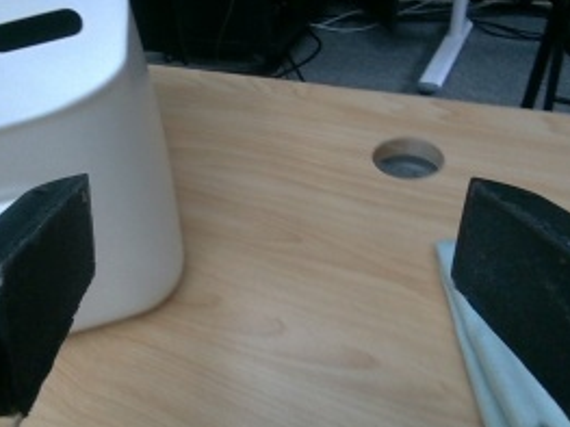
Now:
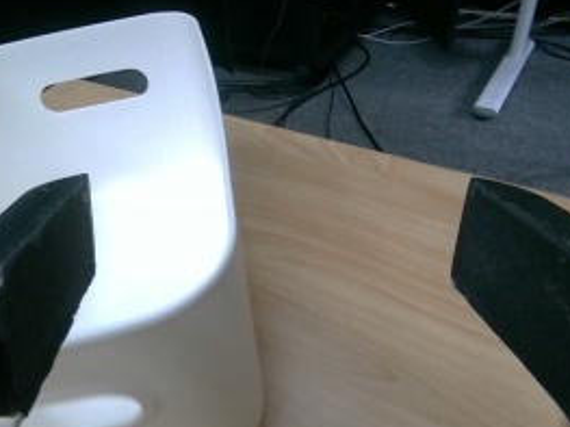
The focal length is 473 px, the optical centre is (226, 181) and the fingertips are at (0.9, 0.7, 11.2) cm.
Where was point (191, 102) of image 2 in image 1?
[117, 33]
